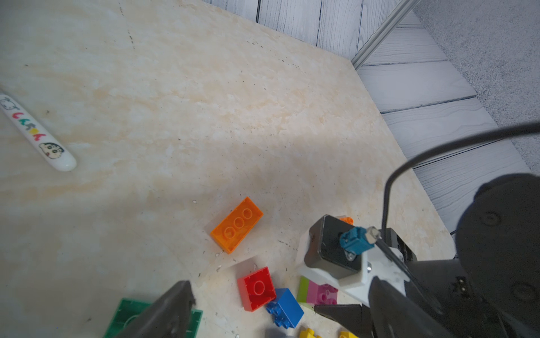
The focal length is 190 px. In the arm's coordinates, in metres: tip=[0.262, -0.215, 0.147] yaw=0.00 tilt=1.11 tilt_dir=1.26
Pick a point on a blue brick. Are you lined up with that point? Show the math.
Blue brick: at (283, 309)
Spot straight below the gripper: (208, 295)
Gap right in the image: about 0.072 m
Gap up in the image: about -0.012 m
Image right, in the arm's axes = (cos(yaw), sin(yaw)) = (cos(0.00), sin(0.00)) = (1.000, 0.000)
Image up, in the arm's axes = (-sin(yaw), cos(yaw)) = (0.000, 1.000)
Move = gap right * image right + gap up * image up = 0.072 * (1.000, 0.000) + (-0.012) * (0.000, 1.000) = (0.072, -0.012) m
New position = tip + move = (0.262, -0.215) + (0.072, -0.012) = (0.334, -0.227) m
Length of the move = sqrt(0.072^2 + (-0.012)^2) = 0.073 m
Lined up (within 0.02 m)? 0.073 >= 0.02, so no
